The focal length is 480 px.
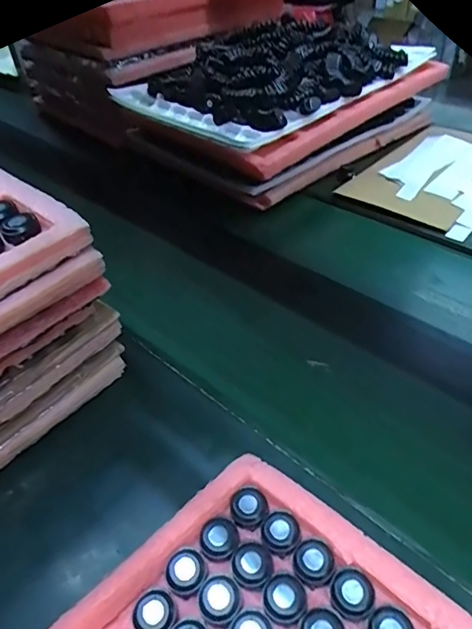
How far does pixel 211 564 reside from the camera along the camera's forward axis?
0.347 metres

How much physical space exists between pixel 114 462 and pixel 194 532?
0.543ft

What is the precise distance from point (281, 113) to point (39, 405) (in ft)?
1.762

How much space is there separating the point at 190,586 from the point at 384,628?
129mm

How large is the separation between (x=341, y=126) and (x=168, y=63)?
433mm

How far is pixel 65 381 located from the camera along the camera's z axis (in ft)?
1.495

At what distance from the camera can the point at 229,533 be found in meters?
0.352

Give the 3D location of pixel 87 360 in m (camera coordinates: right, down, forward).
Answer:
(-0.144, 0.045, 0.468)

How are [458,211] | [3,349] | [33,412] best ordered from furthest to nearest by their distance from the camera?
[458,211] > [33,412] > [3,349]

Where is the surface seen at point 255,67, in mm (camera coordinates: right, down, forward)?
(31, -405, 791)

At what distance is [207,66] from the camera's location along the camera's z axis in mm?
833

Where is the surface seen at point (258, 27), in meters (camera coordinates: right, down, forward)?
(0.043, -0.544, 0.915)

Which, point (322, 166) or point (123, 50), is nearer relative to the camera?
point (322, 166)

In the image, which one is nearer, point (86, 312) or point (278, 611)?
point (278, 611)

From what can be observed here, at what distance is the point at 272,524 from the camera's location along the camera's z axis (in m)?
0.354

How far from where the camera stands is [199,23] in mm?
1167

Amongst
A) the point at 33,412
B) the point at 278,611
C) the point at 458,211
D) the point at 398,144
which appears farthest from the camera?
the point at 398,144

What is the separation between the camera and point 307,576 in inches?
12.99

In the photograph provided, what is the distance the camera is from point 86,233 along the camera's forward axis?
38.7cm

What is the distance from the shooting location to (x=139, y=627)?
12.32 inches

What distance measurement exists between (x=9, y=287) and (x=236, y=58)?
64.8cm

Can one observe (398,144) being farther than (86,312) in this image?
Yes

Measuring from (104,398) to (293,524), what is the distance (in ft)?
0.773
